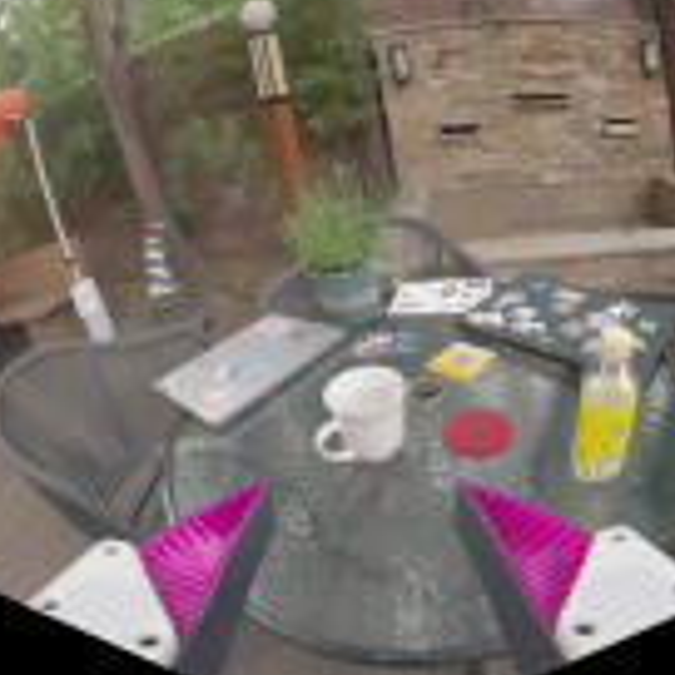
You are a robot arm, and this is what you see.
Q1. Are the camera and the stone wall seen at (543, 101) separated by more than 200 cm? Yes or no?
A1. Yes.

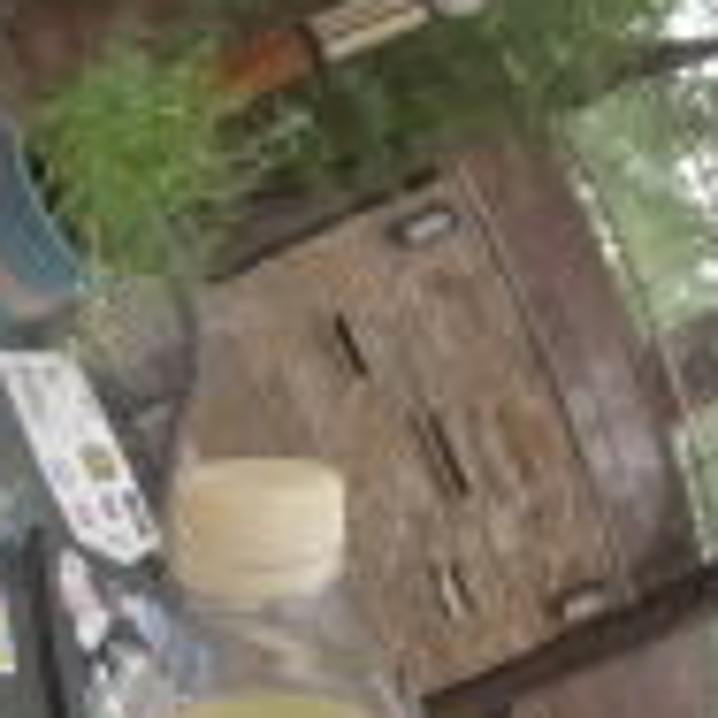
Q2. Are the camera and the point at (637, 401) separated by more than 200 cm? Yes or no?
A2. Yes.

